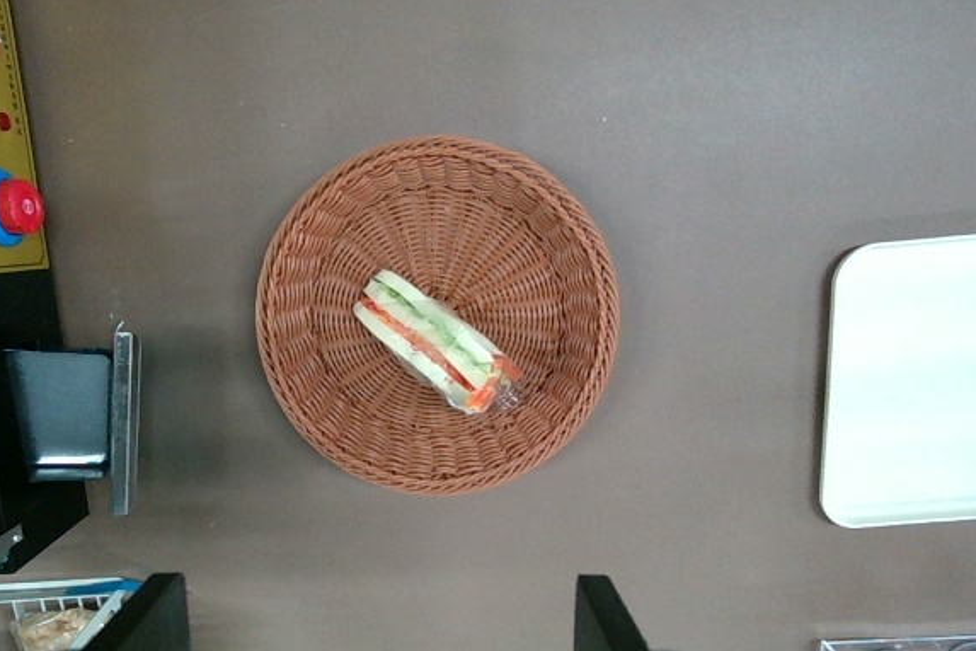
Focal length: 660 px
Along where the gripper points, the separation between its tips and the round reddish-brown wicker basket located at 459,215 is 41.4cm.
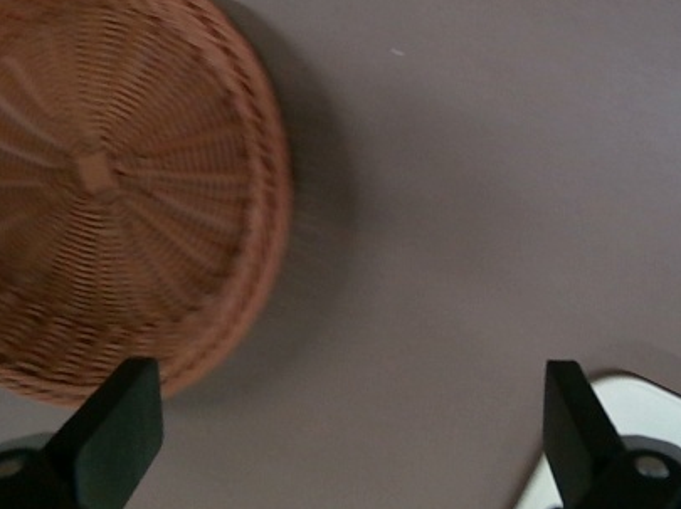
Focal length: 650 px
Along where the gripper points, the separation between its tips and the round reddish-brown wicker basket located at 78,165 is 28.2cm.
